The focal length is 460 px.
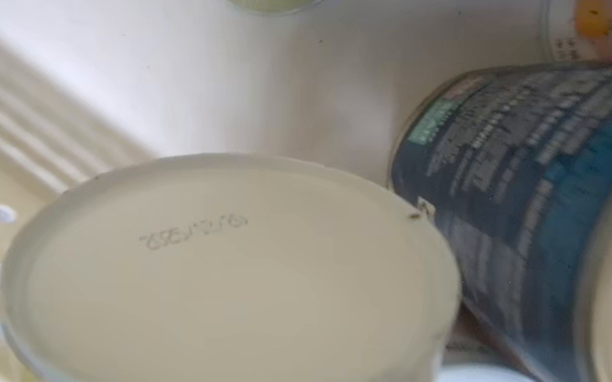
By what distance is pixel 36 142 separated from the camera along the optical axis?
174 millimetres

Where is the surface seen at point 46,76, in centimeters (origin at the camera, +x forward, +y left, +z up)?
(16.9, 10.5, 4.4)

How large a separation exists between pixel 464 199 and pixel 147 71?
12.2 centimetres

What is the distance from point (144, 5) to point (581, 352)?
0.165 m

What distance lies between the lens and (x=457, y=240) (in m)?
0.139

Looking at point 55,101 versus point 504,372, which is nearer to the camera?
point 504,372

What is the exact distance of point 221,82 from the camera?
182 millimetres

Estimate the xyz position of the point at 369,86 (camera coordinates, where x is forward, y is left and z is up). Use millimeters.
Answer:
(192, -24, 39)

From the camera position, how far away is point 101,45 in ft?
0.560

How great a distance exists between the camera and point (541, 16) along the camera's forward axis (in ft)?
0.641

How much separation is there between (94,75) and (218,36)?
2.06 inches

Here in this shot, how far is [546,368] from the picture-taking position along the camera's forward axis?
11.3 cm

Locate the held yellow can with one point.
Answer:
[223,323]

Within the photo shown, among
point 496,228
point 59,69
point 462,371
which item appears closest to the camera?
point 496,228

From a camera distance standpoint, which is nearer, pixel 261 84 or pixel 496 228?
pixel 496 228

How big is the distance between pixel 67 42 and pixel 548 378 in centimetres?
18.1

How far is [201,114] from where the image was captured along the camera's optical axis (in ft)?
0.600

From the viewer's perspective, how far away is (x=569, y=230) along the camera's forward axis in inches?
4.02
